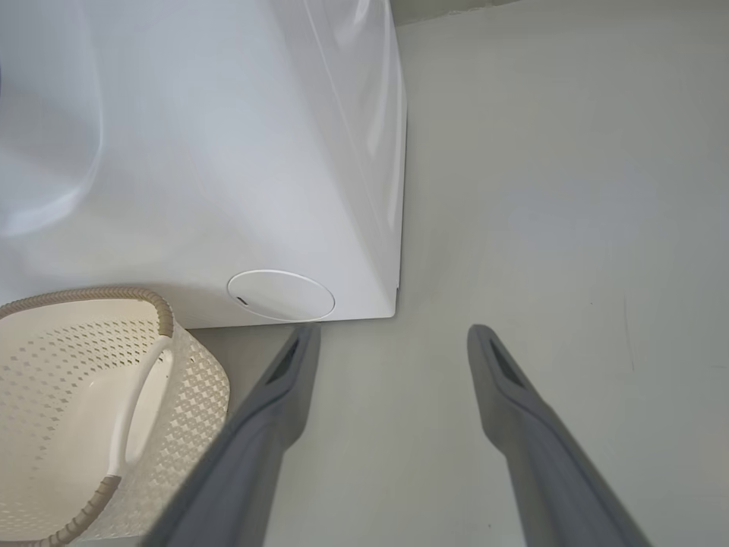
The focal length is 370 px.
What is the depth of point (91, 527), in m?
0.241
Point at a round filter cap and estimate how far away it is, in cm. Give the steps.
Position in the image: (280, 295)
Edge pixels: (227, 285), (333, 306)
Size in the image = sqrt((333 - 227)^2 + (306 - 285)^2) = 108 px
True size: about 10.6 cm
Distance = focal length * true size / size in the image = 370 * 10.6 / 108 = 36.3 cm
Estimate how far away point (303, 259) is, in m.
0.314
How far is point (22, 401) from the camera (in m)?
0.425
